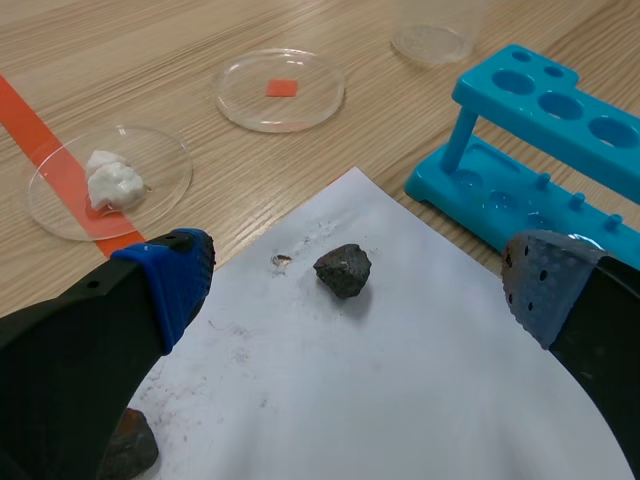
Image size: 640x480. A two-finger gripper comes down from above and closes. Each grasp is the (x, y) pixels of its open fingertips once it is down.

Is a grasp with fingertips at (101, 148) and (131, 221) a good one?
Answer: Yes

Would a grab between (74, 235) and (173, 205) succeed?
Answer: No

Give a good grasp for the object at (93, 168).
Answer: [[68, 196], [160, 169]]

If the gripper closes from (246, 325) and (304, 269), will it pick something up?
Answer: No

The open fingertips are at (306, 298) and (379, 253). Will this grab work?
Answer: Yes

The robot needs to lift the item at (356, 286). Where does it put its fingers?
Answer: [[292, 266], [390, 281]]

